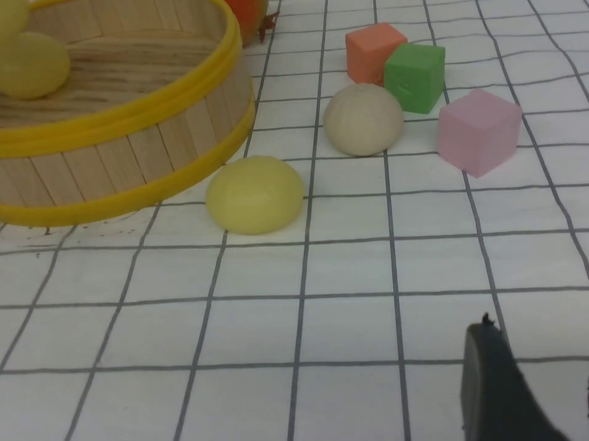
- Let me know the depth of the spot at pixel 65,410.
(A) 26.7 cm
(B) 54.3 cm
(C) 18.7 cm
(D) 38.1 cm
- (A)
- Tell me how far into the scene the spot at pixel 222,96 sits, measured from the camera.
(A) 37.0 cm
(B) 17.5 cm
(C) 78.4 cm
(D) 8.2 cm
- (A)
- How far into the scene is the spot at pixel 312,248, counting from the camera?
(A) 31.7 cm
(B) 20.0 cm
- (A)
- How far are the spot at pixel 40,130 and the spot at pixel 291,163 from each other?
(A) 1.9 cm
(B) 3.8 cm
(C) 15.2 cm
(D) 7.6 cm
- (C)
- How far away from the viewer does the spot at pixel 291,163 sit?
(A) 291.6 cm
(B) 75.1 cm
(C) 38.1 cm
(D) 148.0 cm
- (C)
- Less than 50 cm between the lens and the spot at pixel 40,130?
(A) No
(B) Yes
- (B)
